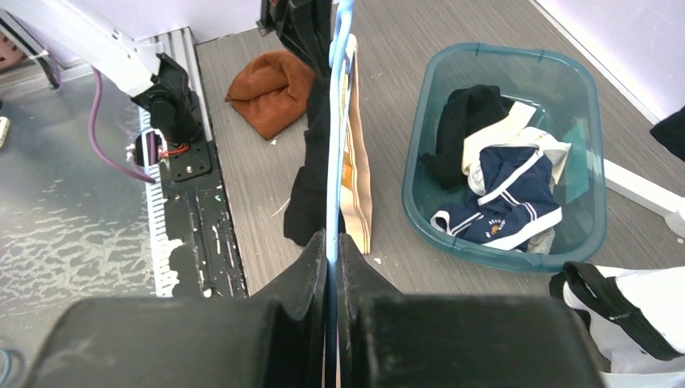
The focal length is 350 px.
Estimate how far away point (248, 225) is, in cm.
55.3
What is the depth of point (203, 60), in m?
0.74
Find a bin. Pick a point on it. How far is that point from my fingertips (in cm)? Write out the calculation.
Where the fingertips would meet: pixel (331, 240), depth ≈ 14.9 cm
Bin: pixel (540, 78), depth ≈ 57.1 cm
Forward = object depth - fingertip depth = 57.1 - 14.9 = 42.2 cm
Right of the fingertips ≈ 33.7 cm
Down from the fingertips ≈ -21.5 cm
Straight-line distance = sqrt(forward^2 + right^2 + down^2) = sqrt(42.2^2 + 33.7^2 + (-21.5)^2) = 58.1 cm
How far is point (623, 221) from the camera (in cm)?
50.3
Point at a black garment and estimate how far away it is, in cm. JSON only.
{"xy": [476, 107], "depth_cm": 53.4}
